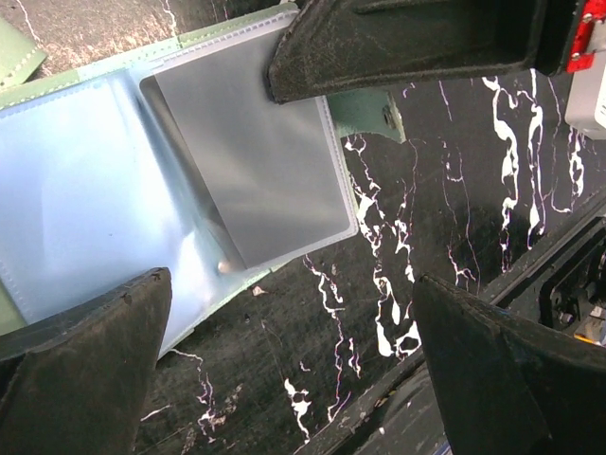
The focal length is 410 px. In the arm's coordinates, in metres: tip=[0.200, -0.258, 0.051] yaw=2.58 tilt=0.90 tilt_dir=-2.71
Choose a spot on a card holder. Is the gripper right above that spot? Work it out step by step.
Card holder: pixel (68, 171)
Where the gripper would land: (260, 268)
Error right in the picture ≈ -0.067 m
Error up in the picture ≈ 0.039 m
Picture right, in the arm's axes = (cos(yaw), sin(yaw)) = (cos(2.58), sin(2.58)) = (-0.846, 0.533)
Picture up, in the arm's axes = (-sin(yaw), cos(yaw)) = (-0.533, -0.846)
Move = error right × picture right + error up × picture up = -0.067 × (-0.846, 0.533) + 0.039 × (-0.533, -0.846) = (0.036, -0.069) m
Goal = tip + move = (0.200, -0.258) + (0.036, -0.069) = (0.236, -0.327) m
Length of the move = √(0.036² + (-0.069)²) = 0.078 m
Lined up (within 0.02 m)? 0.078 ≥ 0.02, so no
